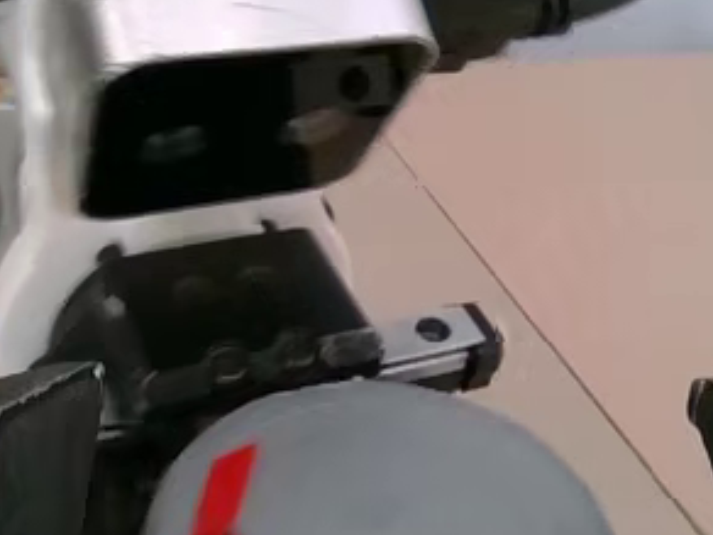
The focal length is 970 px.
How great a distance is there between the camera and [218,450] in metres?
0.10

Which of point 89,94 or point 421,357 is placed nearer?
point 89,94

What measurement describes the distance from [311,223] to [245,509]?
71mm

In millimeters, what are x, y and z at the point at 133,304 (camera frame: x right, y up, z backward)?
(-32, -5, -136)

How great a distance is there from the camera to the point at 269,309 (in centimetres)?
13.9

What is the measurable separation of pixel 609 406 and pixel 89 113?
0.36 metres

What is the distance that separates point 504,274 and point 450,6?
373 millimetres

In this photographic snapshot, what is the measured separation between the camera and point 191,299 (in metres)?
0.14

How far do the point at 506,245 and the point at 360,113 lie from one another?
16.03 inches

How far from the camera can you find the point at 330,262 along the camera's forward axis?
0.495 ft

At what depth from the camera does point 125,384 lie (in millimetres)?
128

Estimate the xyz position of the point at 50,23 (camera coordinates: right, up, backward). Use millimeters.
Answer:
(-34, 27, -107)

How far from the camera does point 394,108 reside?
4.89 inches

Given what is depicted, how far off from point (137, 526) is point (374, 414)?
0.137 feet

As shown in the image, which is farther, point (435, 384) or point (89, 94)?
point (435, 384)

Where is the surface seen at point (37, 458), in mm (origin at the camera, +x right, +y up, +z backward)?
(-27, -16, -81)

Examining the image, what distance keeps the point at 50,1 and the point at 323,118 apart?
3.6 cm

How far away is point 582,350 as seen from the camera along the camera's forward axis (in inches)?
17.93

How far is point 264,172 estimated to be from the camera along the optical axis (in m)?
0.13

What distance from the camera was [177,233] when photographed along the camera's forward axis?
14.6 centimetres
